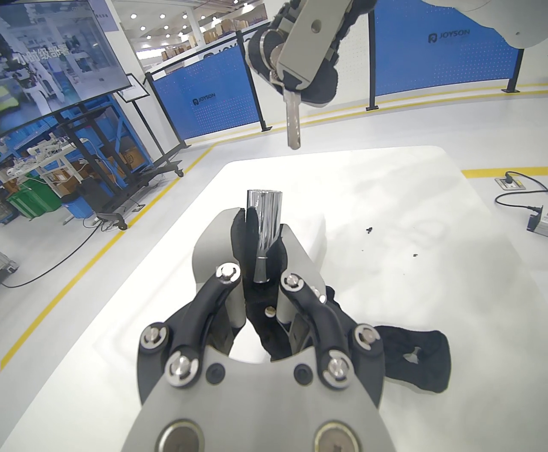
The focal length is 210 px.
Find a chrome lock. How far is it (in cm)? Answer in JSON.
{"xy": [263, 210], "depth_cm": 11.5}
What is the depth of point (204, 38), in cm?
276.9
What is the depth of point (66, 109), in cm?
159.9
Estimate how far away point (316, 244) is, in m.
0.29
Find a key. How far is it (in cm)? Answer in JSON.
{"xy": [293, 125], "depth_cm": 11.4}
